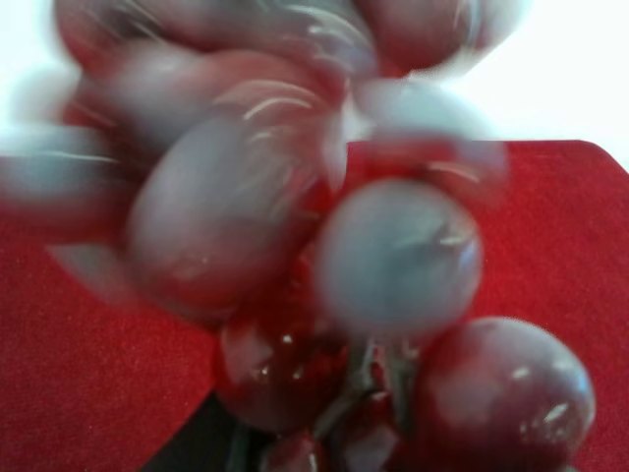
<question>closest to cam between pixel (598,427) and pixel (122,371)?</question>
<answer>pixel (122,371)</answer>
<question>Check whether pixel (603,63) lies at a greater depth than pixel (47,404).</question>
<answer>yes</answer>
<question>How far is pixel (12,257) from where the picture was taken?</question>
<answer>35.8 centimetres</answer>
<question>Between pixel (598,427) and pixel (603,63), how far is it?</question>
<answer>49.1 centimetres</answer>
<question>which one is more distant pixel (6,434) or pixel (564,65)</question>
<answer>pixel (564,65)</answer>
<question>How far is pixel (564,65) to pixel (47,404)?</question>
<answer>66.3 centimetres</answer>
